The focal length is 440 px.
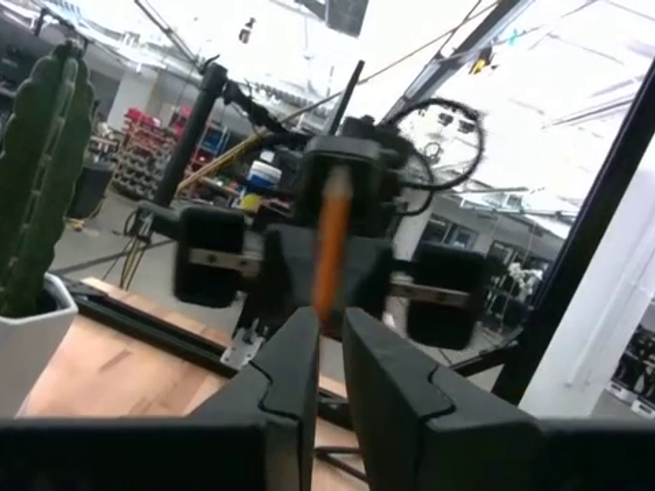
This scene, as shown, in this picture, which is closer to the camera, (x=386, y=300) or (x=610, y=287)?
(x=386, y=300)

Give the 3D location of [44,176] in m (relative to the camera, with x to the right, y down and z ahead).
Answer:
(-0.237, -0.058, 0.351)

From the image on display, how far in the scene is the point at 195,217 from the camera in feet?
0.885

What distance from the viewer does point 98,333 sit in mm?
676

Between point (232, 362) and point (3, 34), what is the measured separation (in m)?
3.391

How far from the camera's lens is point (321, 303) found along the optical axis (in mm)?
220

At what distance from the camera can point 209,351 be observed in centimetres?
77.0

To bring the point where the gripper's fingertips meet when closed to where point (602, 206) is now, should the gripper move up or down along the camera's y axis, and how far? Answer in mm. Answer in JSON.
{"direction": "up", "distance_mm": 71}

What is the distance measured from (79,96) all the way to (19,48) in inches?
135.07

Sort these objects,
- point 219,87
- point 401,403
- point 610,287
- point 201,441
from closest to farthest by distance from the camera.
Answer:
point 201,441 < point 401,403 < point 219,87 < point 610,287

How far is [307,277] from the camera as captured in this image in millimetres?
238

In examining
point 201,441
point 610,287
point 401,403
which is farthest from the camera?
point 610,287

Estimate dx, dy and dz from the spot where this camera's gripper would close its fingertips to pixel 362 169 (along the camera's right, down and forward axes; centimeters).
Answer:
(1.9, -6.5, 16.7)

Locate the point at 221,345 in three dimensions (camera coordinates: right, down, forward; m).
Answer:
(-0.196, 0.184, 0.805)

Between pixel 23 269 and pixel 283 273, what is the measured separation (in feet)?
0.866

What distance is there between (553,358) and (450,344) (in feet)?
13.718

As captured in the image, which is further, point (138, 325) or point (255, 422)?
point (138, 325)

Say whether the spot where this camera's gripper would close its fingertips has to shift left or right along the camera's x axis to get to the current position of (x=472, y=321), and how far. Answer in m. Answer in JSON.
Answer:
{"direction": "right", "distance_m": 0.085}

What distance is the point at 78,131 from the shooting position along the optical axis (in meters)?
0.364

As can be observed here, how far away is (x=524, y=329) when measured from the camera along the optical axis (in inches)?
26.62

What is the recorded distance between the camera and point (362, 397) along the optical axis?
0.282ft

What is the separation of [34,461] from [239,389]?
0.033 metres

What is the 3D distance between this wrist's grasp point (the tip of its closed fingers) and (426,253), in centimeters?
17.6

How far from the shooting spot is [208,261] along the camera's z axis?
276mm

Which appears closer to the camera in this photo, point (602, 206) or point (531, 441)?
point (531, 441)

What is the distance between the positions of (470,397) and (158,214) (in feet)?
3.854

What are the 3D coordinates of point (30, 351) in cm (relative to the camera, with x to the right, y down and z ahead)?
(-26.8, 9.5, 37.9)
